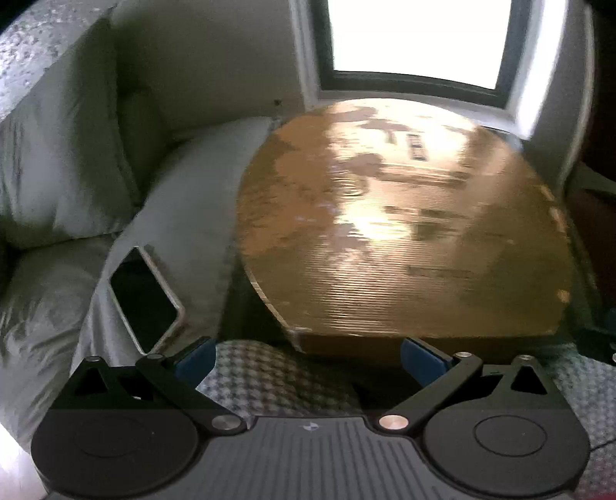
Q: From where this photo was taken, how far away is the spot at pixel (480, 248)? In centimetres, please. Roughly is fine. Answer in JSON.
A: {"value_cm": 22}
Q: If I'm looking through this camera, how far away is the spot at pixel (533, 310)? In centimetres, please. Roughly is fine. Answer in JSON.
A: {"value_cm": 19}
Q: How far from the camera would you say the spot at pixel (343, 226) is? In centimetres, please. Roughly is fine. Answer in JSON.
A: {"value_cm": 25}
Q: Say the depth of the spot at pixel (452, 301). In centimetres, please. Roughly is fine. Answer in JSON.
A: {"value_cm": 20}
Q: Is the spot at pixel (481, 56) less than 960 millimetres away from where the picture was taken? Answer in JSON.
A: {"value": true}
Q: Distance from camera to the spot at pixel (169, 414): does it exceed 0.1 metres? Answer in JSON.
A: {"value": false}
